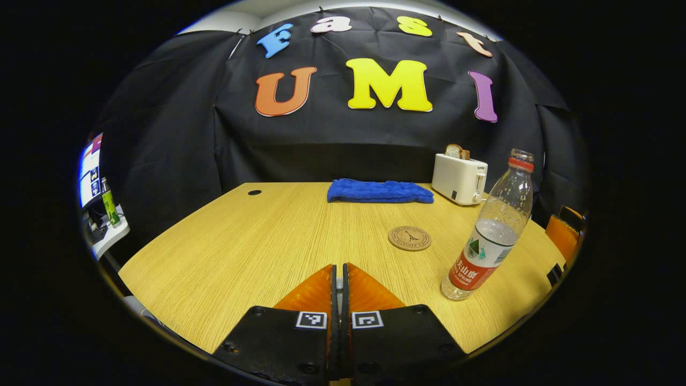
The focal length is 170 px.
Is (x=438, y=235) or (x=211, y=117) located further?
(x=211, y=117)

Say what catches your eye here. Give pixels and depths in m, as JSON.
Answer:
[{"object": "coaster", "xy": [409, 237], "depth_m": 0.309}]

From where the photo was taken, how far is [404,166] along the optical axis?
63.0 cm

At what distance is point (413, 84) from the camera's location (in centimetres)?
49.8

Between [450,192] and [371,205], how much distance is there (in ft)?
0.892

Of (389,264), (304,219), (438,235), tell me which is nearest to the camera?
(389,264)

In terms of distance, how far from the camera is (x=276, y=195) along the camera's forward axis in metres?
0.554

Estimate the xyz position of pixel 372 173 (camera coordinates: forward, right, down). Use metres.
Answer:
(0.663, 0.125, -0.104)

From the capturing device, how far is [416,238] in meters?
0.303

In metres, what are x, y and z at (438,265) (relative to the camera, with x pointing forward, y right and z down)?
(0.228, 0.161, 0.127)

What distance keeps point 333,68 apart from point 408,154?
21.07 inches

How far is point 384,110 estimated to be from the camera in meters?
0.567

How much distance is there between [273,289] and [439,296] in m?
0.226

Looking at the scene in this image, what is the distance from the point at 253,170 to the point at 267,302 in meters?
0.734

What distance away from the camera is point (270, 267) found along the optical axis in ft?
0.760

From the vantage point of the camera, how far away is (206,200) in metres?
0.671

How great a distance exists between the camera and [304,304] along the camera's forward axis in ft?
0.278
